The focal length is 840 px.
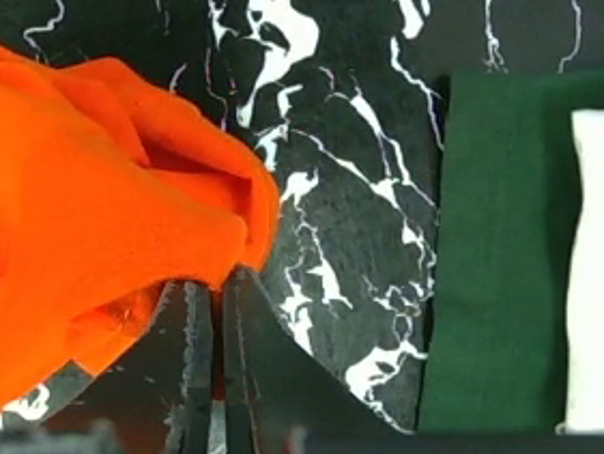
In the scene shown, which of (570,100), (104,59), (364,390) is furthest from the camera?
(364,390)

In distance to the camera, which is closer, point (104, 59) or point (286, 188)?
point (104, 59)

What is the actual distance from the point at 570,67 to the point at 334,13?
0.097m

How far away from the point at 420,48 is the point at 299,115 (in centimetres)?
5.4

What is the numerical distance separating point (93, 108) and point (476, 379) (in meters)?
0.181

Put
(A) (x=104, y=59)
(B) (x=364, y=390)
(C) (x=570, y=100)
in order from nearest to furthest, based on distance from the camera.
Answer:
(A) (x=104, y=59)
(C) (x=570, y=100)
(B) (x=364, y=390)

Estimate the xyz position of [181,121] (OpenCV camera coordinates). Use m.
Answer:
(-0.038, -0.033, 0.263)

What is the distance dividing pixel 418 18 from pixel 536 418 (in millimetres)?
162

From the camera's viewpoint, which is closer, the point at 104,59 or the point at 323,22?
the point at 104,59

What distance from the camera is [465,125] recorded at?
1.067ft

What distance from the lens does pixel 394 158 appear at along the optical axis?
334 mm

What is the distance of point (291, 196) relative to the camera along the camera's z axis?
32.9 cm

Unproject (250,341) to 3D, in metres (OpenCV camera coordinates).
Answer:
(-0.007, 0.014, 0.106)

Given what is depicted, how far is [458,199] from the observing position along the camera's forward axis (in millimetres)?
332

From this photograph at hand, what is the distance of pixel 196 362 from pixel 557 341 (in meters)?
0.257

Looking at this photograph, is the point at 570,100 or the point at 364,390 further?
the point at 364,390

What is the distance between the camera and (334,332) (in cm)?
33.6

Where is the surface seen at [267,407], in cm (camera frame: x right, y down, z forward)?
(-0.4, 1.8, 8.6)

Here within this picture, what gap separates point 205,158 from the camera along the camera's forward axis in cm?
26.5

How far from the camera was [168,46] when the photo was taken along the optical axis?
1.045 feet

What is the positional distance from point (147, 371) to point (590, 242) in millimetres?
241

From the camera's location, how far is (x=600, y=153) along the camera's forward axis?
298 mm

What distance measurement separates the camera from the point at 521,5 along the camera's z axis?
1.106 ft
